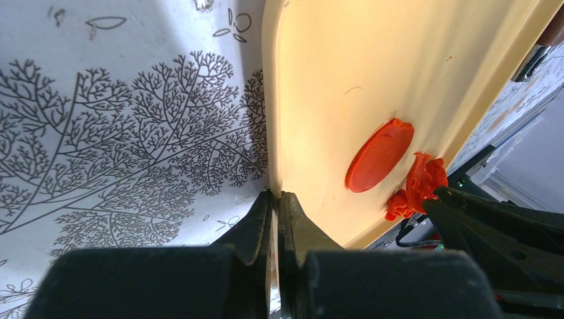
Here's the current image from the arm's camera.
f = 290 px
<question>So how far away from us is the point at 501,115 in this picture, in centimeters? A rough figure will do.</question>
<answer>37 cm.</answer>
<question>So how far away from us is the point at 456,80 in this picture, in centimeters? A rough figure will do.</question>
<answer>20 cm.</answer>
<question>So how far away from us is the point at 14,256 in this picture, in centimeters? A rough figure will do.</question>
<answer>9 cm.</answer>
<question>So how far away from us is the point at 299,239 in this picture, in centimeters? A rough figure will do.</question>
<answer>8 cm.</answer>
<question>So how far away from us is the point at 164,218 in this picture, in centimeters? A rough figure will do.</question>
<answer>12 cm.</answer>
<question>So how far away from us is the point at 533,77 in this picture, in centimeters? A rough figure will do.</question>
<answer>34 cm.</answer>
